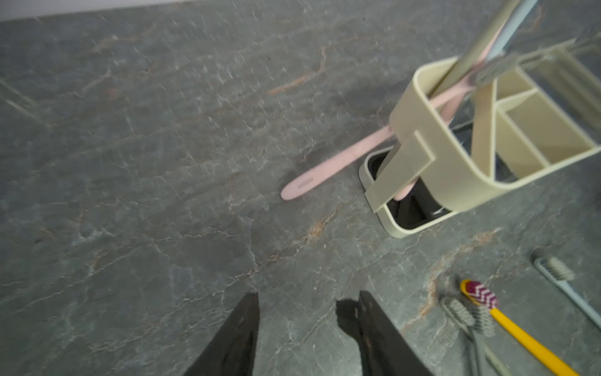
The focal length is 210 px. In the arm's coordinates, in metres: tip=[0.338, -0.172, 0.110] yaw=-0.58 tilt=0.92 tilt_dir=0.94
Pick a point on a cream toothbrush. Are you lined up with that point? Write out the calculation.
Cream toothbrush: at (552, 268)
Going straight down, the gripper lands at: (296, 299)
Offset right in the picture ≈ 0.228 m
Offset up in the picture ≈ 0.023 m
Picture right, in the arm's axes = (cos(yaw), sin(yaw)) = (cos(-0.58), sin(-0.58)) = (0.836, -0.548)
Picture up, in the arm's axes = (-sin(yaw), cos(yaw)) = (0.548, 0.836)
Move = offset right × picture right + offset up × picture up = 0.228 × (0.836, -0.548) + 0.023 × (0.548, 0.836) = (0.203, -0.106) m
New position = tip + move = (0.338, -0.172) + (0.203, -0.106) = (0.541, -0.278) m
Length of the move = √(0.203² + (-0.106)²) = 0.229 m
Lined up (within 0.02 m)? 0.229 ≥ 0.02, so no
